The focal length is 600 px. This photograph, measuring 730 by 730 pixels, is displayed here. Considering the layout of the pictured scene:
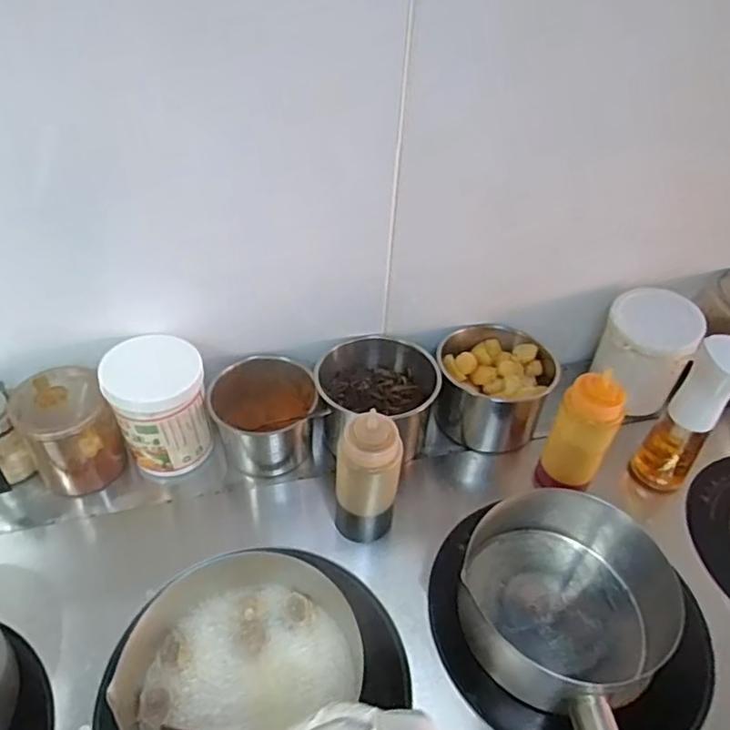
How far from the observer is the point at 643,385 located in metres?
0.860

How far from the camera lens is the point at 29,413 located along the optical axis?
0.709 meters

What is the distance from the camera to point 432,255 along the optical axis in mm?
955

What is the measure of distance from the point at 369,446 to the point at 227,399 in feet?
0.907

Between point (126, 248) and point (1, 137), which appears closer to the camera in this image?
point (1, 137)

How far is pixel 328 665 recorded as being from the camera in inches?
22.71

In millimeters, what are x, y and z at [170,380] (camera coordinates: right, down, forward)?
(-227, 18, 697)

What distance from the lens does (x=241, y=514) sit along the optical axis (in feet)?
2.776

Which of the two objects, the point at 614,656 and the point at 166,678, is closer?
the point at 166,678

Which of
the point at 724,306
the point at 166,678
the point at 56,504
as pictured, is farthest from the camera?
the point at 724,306

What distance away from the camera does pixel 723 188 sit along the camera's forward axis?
1.336 meters

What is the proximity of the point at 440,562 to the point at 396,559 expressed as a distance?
6.1 cm

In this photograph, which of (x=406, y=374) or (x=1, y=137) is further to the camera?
(x=1, y=137)

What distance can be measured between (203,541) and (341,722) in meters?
0.545

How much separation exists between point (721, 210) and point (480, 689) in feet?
3.983

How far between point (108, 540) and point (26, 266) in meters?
0.556

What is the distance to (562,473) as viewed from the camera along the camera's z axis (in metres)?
0.765

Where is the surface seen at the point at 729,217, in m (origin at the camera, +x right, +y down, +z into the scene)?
(0.815, -0.331, 1.332)

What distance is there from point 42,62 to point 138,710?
38.50 inches

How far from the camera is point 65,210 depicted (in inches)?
43.60

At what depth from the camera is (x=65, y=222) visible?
44.20 inches

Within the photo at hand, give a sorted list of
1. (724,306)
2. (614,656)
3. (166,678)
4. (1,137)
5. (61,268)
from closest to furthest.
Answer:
(166,678) → (614,656) → (724,306) → (1,137) → (61,268)

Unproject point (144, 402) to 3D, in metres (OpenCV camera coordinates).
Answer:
(-0.251, 0.043, 0.677)
